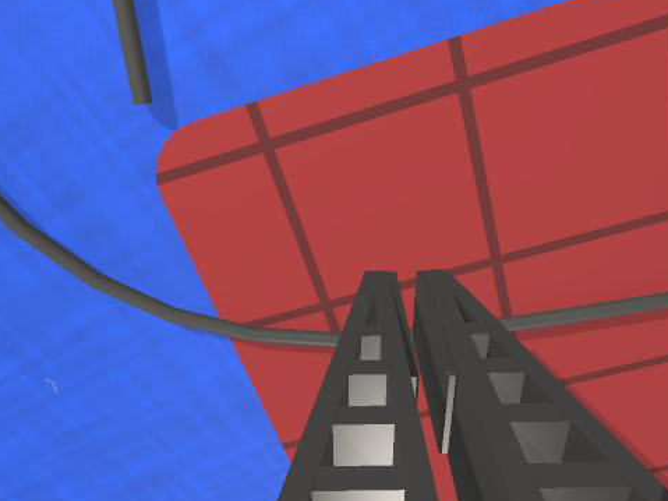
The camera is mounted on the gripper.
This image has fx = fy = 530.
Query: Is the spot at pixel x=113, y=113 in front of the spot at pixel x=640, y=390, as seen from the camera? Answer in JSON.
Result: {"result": true}
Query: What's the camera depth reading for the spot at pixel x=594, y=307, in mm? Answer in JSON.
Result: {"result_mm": 131}
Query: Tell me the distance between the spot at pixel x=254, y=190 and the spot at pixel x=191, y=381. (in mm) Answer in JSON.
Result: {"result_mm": 60}
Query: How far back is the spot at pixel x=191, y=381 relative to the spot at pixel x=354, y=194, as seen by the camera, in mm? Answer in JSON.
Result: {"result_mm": 25}
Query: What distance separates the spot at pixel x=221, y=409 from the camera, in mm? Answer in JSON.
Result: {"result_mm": 150}
